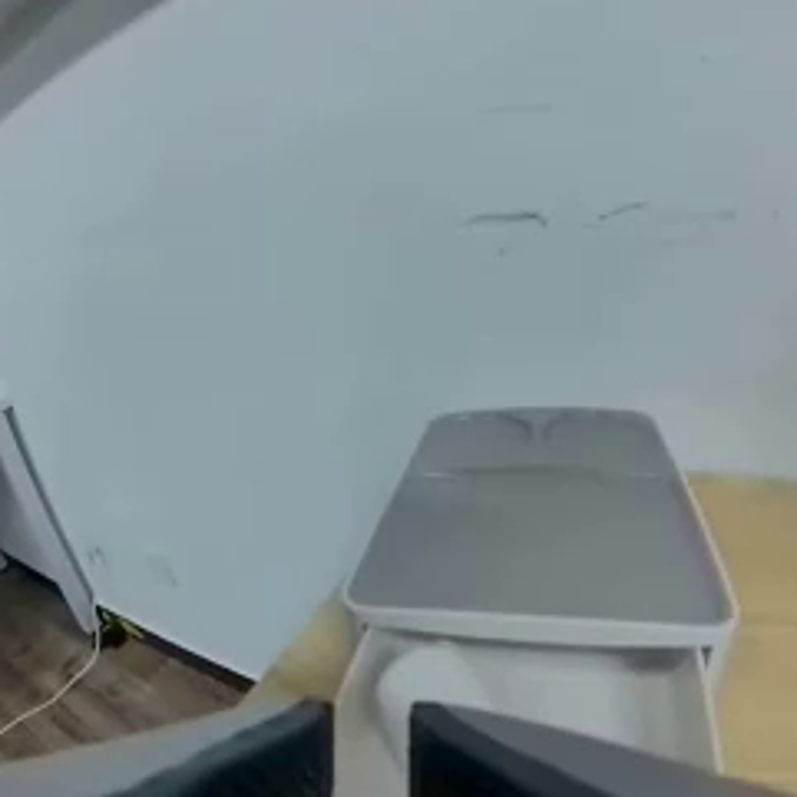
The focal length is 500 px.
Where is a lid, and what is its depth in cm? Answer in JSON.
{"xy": [557, 527], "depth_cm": 29.2}
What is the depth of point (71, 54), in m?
0.599
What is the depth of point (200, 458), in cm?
84.1
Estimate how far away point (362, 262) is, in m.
0.549
